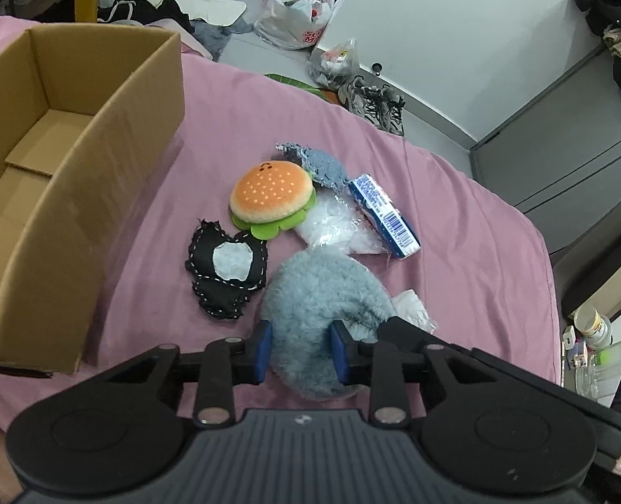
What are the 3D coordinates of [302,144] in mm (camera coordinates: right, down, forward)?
(-7, -97, 262)

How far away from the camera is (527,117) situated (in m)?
0.984

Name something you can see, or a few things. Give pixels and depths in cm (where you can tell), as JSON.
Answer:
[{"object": "open cardboard box", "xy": [74, 180], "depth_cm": 9.1}, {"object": "fluffy grey plush", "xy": [319, 293], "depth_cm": 14.4}, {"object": "denim scrap", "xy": [319, 167], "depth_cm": 22.2}, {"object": "clear plastic bag", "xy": [338, 225]}, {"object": "burger plush", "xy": [271, 198], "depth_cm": 19.2}, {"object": "pink bedsheet", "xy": [446, 212], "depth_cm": 30.5}]

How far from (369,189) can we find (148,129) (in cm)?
15.8

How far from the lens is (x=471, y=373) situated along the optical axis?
3.09 inches

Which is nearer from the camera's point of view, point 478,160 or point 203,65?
point 203,65

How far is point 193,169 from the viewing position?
0.702ft

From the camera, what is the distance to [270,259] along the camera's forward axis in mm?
212

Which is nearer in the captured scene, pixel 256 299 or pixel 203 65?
pixel 256 299

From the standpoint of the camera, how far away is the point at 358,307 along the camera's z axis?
0.146m

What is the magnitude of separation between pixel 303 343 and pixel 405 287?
14.0 cm

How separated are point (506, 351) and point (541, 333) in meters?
0.111

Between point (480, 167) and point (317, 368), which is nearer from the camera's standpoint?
point (317, 368)

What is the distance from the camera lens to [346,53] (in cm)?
90.9

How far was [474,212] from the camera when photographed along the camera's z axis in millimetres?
315

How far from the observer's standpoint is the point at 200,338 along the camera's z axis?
172 millimetres

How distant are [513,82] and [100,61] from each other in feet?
4.634

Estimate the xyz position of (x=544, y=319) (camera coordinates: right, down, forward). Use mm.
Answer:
(328, 92, 320)
